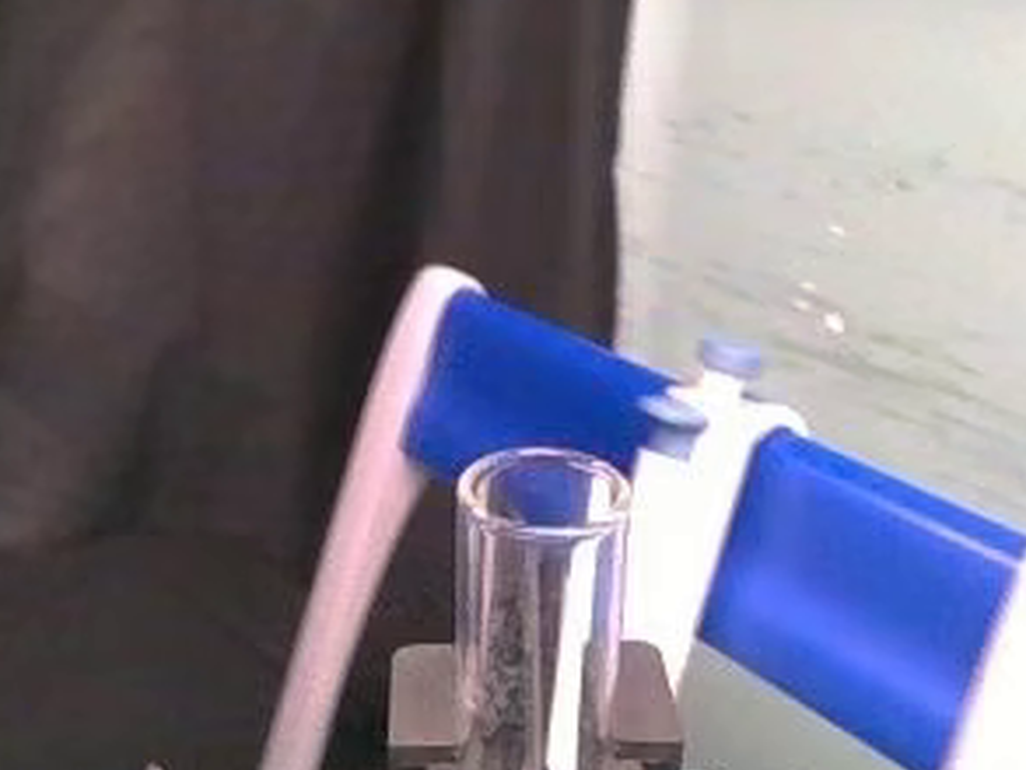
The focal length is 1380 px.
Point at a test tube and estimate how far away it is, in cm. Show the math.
Pixel: (530, 631)
Edges: (463, 707), (607, 707)
Apparent size = 607 - 463 = 144 px
Actual size: about 1.5 cm
Depth = focal length * actual size / apparent size = 1380 * 1.5 / 144 = 14.4 cm
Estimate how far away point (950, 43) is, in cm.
78.4
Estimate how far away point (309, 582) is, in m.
0.863
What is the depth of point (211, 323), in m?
0.893
